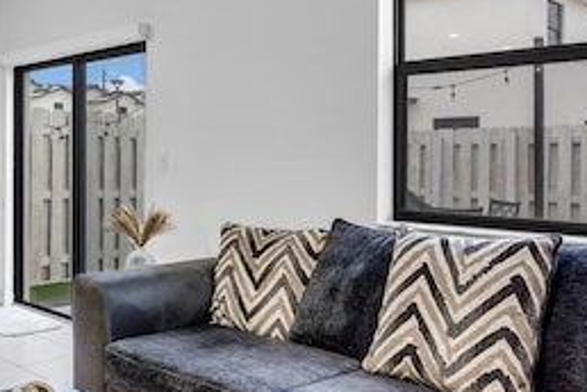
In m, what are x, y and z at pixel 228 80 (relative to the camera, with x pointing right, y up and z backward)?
(-0.35, 0.60, -3.66)

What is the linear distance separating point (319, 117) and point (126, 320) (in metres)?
1.27

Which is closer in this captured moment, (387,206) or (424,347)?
(424,347)

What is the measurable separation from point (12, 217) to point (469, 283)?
158 inches

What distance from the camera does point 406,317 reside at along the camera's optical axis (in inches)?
97.8

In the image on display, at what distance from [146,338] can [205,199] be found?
3.78ft

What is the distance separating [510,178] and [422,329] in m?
0.87

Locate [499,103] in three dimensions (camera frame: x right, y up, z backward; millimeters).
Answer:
(793, 372, -3020)

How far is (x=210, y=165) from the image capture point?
12.4ft

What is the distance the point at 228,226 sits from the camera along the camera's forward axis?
3.32 m

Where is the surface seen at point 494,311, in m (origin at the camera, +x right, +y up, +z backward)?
(0.59, -0.35, -2.34)

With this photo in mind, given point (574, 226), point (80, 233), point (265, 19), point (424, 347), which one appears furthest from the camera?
point (80, 233)

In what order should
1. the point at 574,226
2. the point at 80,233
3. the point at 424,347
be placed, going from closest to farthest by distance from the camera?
the point at 424,347 → the point at 574,226 → the point at 80,233

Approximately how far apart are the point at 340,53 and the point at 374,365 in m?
1.41

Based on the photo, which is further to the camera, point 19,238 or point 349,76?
point 19,238

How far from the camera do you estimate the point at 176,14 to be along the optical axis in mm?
3904

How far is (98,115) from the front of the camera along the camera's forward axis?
4699 millimetres

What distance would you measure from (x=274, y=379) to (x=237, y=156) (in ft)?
4.97

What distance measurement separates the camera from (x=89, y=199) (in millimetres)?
4842

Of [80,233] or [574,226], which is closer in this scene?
[574,226]

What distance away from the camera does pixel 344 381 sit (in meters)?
2.38

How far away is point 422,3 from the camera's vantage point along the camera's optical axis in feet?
10.4

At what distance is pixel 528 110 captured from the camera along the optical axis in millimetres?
2943
